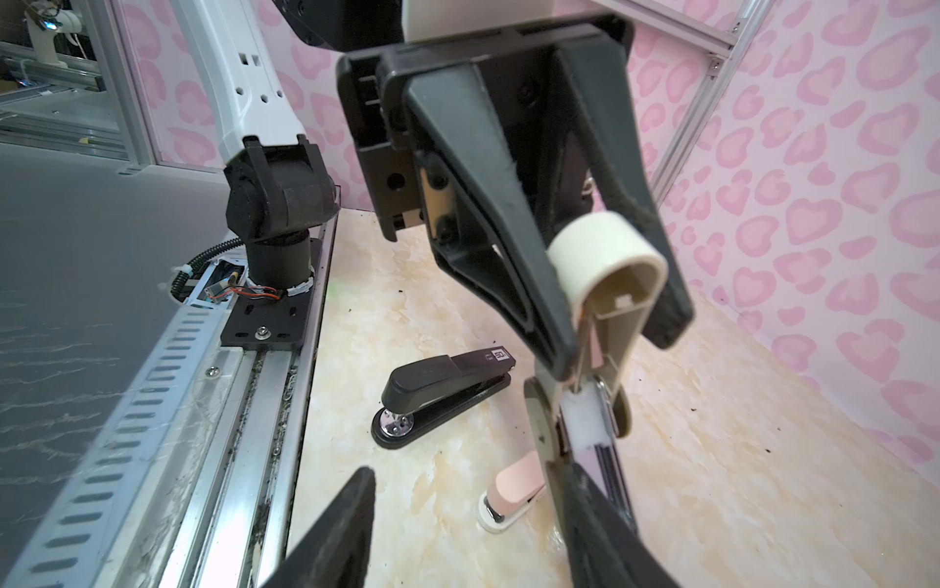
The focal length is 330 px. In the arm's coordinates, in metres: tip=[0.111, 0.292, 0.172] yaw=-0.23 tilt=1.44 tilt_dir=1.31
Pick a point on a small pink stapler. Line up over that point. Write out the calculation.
Small pink stapler: pixel (512, 491)
Spot straight below the gripper: below the image
Offset right in the image ≈ 0.063 m
Offset up in the image ≈ 0.068 m
Image right, in the arm's axes = (cos(yaw), sin(yaw)) = (cos(-0.23), sin(-0.23)) = (0.974, -0.228)
Image up, in the arm's axes = (-sin(yaw), cos(yaw)) = (0.228, 0.974)
Move = offset right · image right + offset up · image up = 0.063 · (0.974, -0.228) + 0.068 · (0.228, 0.974) = (0.077, 0.052) m
New position = tip + move = (0.111, 0.292) + (0.077, 0.052) = (0.188, 0.344) m
Length of the move = √(0.077² + 0.052²) = 0.093 m
Lined up already (within 0.02 m)? 0.093 ≥ 0.02, so no
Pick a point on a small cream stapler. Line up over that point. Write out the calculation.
Small cream stapler: pixel (605, 256)
Spot straight below the gripper: below the image
Offset right in the image ≈ 0.014 m
Offset up in the image ≈ 0.009 m
Image right, in the arm's axes = (cos(yaw), sin(yaw)) = (cos(-0.23), sin(-0.23)) = (0.974, -0.228)
Image up, in the arm's axes = (-sin(yaw), cos(yaw)) = (0.228, 0.974)
Move = offset right · image right + offset up · image up = 0.014 · (0.974, -0.228) + 0.009 · (0.228, 0.974) = (0.016, 0.006) m
New position = tip + move = (0.111, 0.292) + (0.016, 0.006) = (0.127, 0.298) m
Length of the move = √(0.016² + 0.006²) = 0.017 m
Lined up already (within 0.02 m)? 0.017 < 0.02, so yes
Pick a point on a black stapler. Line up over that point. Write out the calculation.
Black stapler: pixel (441, 393)
Spot straight below the gripper: below the image
Offset right in the image ≈ 0.008 m
Offset up in the image ≈ 0.136 m
Image right, in the arm's axes = (cos(yaw), sin(yaw)) = (cos(-0.23), sin(-0.23)) = (0.974, -0.228)
Image up, in the arm's axes = (-sin(yaw), cos(yaw)) = (0.228, 0.974)
Move = offset right · image right + offset up · image up = 0.008 · (0.974, -0.228) + 0.136 · (0.228, 0.974) = (0.039, 0.131) m
New position = tip + move = (0.111, 0.292) + (0.039, 0.131) = (0.150, 0.423) m
Length of the move = √(0.039² + 0.131²) = 0.137 m
Lined up already (within 0.02 m)? 0.137 ≥ 0.02, so no
